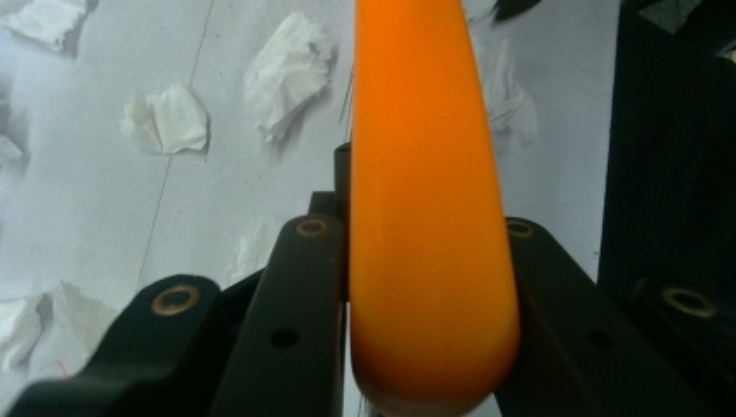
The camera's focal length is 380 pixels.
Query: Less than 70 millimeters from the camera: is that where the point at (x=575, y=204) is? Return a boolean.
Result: False
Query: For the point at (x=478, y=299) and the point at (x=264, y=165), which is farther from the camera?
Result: The point at (x=264, y=165).
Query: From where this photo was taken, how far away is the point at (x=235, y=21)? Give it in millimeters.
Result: Approx. 181 millimeters.
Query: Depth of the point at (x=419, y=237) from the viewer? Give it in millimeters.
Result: Approx. 68 millimeters.
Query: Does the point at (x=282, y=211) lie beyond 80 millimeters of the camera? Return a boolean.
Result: True
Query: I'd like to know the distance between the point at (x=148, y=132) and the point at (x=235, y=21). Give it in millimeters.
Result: Approx. 67 millimeters.
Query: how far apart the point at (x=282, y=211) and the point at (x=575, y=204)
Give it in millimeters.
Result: Approx. 135 millimeters.
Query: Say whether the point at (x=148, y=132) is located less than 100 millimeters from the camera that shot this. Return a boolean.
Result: False
